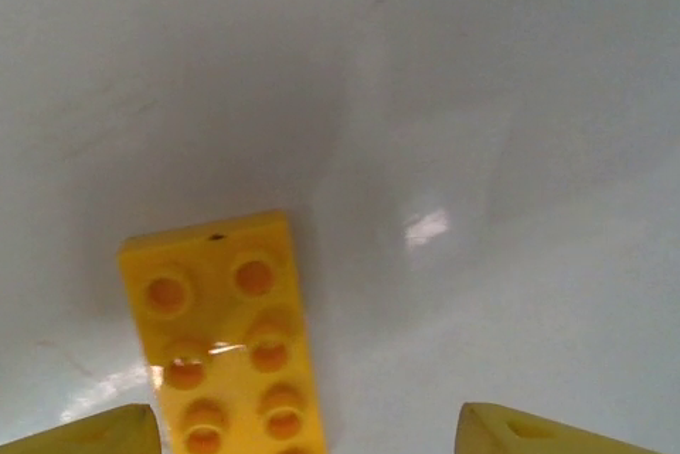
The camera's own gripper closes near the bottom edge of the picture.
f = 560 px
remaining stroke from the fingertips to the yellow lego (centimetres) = 1.6
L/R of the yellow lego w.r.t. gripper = left
